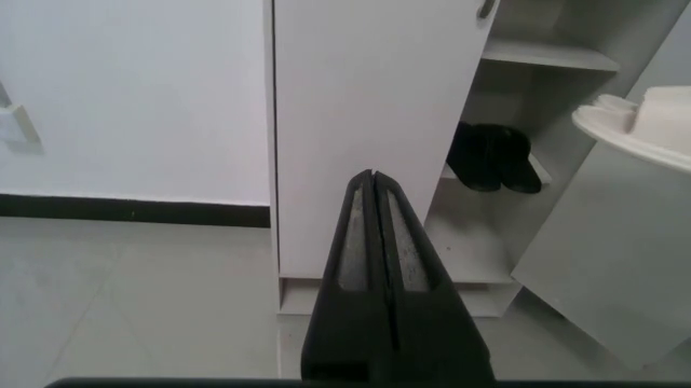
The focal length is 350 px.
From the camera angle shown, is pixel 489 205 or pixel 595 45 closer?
pixel 595 45

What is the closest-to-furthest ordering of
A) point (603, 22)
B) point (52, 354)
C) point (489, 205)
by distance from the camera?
point (603, 22)
point (52, 354)
point (489, 205)

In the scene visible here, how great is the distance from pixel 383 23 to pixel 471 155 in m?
0.362

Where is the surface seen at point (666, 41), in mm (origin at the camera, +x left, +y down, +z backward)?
(-410, -199, -441)

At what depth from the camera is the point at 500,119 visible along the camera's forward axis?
32.04 inches

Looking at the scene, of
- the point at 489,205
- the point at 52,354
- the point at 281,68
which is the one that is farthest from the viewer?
the point at 489,205

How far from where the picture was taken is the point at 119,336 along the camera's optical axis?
0.728 metres

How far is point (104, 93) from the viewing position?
735 mm

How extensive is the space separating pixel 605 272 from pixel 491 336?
1.012 feet

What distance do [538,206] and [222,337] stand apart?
2.317 ft

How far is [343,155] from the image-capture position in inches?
19.92

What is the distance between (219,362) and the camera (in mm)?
711

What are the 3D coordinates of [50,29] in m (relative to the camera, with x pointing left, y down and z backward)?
(0.547, -0.317, -0.657)

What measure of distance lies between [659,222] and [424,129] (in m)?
0.376

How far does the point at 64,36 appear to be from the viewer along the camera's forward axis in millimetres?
664

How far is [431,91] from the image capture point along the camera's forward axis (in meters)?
0.455

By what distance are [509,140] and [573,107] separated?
0.400 ft

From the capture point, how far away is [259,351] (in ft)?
2.417

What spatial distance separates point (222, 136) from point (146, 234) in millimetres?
364

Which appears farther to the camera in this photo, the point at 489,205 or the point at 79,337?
the point at 489,205

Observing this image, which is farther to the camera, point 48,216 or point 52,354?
point 48,216

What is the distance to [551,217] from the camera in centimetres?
64.2

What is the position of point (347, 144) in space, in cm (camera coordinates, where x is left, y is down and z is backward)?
(-0.6, -7.5, -49.4)
